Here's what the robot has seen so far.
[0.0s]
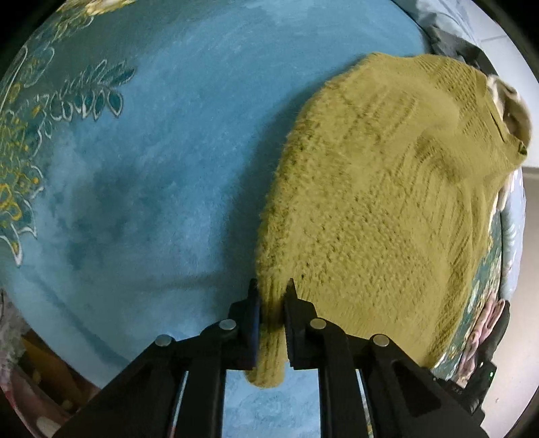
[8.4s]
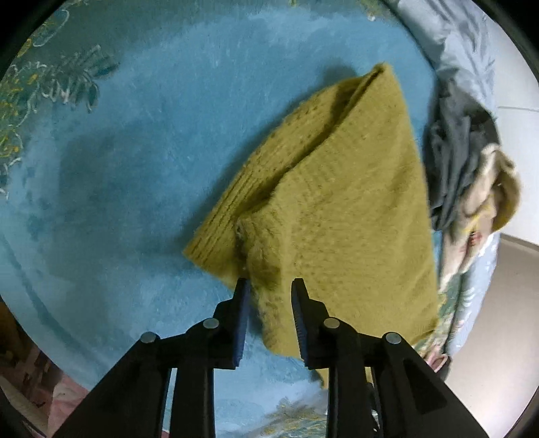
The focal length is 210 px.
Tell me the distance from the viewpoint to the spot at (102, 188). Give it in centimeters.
Approximately 10.8 centimetres.
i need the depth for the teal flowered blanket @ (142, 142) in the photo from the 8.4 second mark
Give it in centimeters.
I'd estimate 11.3 centimetres.
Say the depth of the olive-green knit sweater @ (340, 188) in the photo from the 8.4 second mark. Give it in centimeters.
15.4 centimetres or so.
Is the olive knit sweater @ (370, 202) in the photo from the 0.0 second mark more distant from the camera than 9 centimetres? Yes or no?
yes
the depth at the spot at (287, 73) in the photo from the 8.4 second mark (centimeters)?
The spot at (287, 73) in the photo from the 8.4 second mark sits about 13.8 centimetres away.
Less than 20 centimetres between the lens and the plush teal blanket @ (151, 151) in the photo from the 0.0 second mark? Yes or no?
yes
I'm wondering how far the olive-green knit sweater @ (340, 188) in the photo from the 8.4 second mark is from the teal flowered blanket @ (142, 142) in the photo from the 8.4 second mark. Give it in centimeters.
15.1 centimetres or so.
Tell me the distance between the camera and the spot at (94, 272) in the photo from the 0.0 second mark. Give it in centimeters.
It's 11.6 centimetres away.
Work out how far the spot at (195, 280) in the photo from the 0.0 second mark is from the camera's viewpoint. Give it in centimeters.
The depth is 13.9 centimetres.
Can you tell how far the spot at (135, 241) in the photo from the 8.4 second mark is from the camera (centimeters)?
That's 12.5 centimetres.
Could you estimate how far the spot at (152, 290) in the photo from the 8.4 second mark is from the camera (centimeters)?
13.5 centimetres from the camera.
